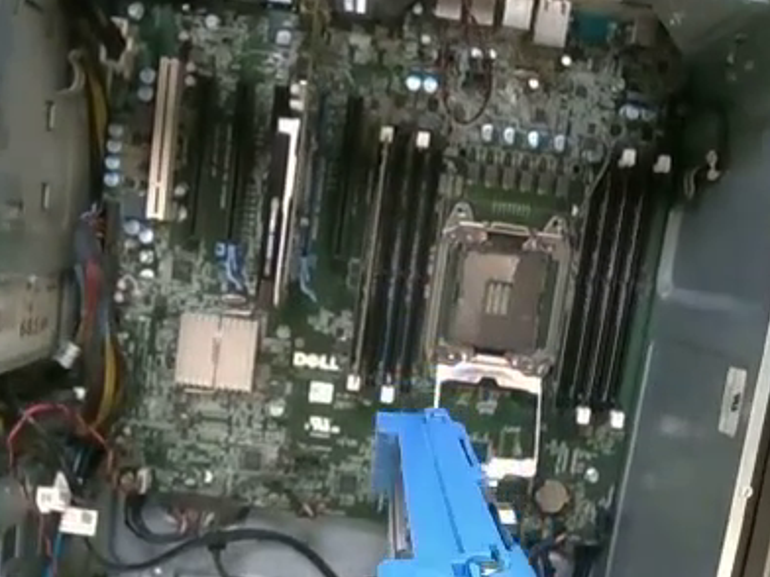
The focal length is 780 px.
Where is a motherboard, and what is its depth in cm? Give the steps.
Location: (407, 214)
Opposite edges: (363, 515), (396, 28)
Span in the image = sqrt((396 - 363)^2 + (515 - 28)^2) = 488 px
Actual span ≈ 28.6 cm
Distance from the camera = focal length * actual span / span in the image = 780 * 28.6 / 488 = 45.7 cm
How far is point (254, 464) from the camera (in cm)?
47.0
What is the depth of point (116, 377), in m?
0.395
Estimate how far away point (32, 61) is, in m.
0.349
